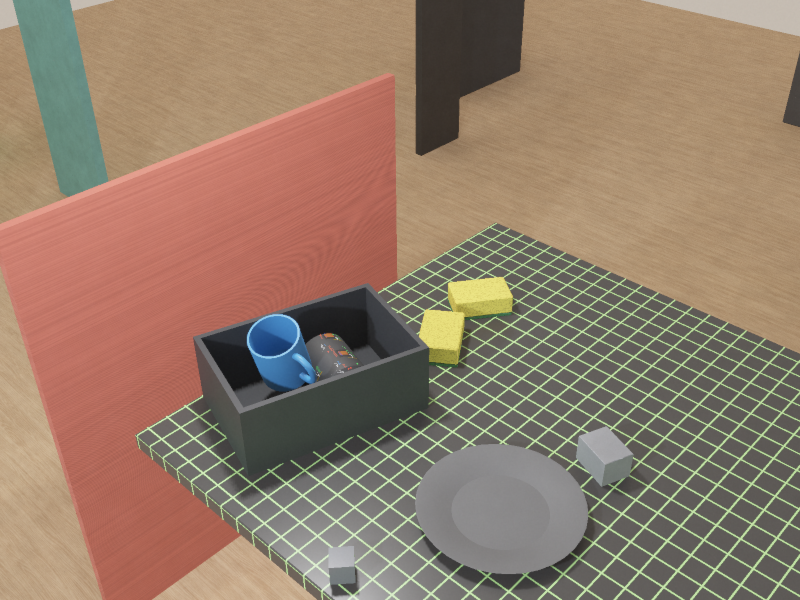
From where the picture was taken, the plate seen at (501,509) is about 4.1 ft away.
The distance from the camera to the block seen at (341,565) is 3.7 ft.
From the lens, the box seen at (604,456) is about 4.2 ft away.
The mug seen at (278,341) has a depth from the camera of 4.6 ft.
